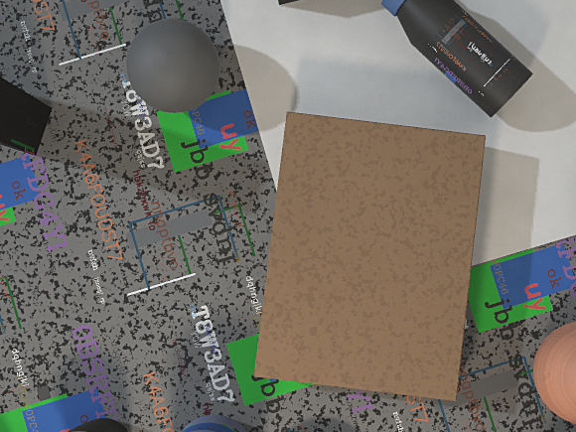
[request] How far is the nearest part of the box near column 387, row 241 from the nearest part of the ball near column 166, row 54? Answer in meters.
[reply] About 0.055 metres.
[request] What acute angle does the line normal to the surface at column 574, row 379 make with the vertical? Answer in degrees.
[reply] About 33°.
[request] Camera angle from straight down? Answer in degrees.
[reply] About 5°.
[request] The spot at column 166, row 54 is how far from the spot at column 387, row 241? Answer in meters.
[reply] About 0.196 metres.
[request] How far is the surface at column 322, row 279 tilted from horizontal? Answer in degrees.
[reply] About 0°.
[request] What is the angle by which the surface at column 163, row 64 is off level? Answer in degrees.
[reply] About 12°.
